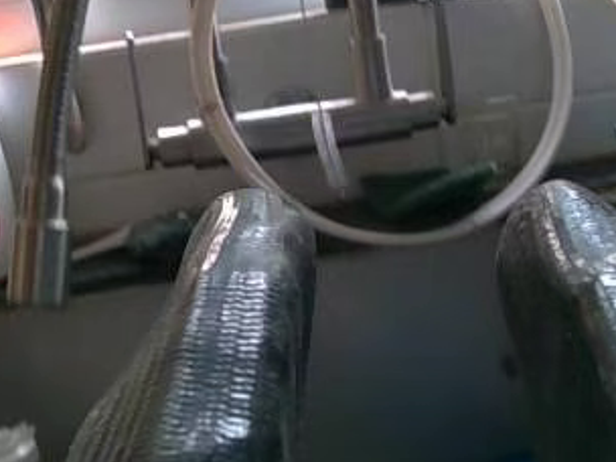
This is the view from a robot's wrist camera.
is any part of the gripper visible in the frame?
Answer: Yes, two dark, shiny gripper fingers reach up from the bottom.
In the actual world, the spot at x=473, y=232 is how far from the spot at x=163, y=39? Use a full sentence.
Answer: Going straight from the spot at x=473, y=232 to the spot at x=163, y=39 covers 21.9 centimetres.
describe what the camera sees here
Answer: Two glossy dark ribbed gripper fingers point toward a pale hose loop, chrome plumbing fittings and some dark green items along a light wall.
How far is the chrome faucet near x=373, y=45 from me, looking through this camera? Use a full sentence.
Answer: The camera's distance to the chrome faucet near x=373, y=45 comes out to 47.7 centimetres.
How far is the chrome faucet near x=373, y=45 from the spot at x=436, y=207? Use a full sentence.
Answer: From the chrome faucet near x=373, y=45 to the spot at x=436, y=207 it is 10.5 centimetres.
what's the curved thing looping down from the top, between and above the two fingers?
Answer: It's a pale, flexible hose or tube.
